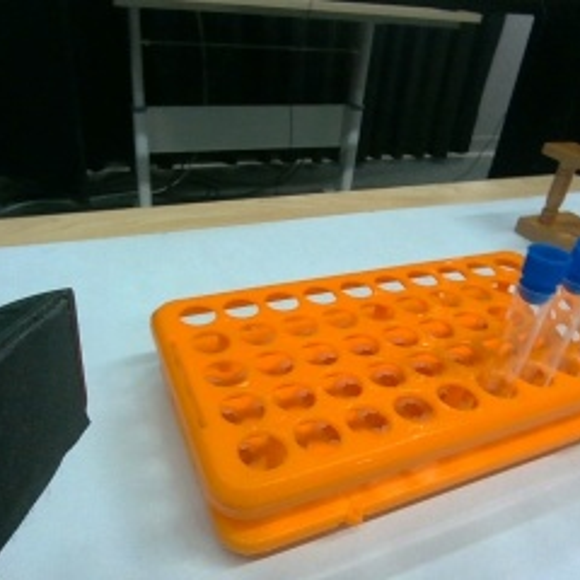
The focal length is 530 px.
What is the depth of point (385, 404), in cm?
21.8
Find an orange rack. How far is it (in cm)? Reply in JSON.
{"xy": [341, 419], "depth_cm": 20.9}
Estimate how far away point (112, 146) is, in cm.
206.4
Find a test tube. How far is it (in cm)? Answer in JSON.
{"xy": [547, 259], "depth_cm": 20.2}
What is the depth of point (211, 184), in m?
2.12
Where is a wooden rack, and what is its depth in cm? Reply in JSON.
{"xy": [554, 225], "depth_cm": 48.1}
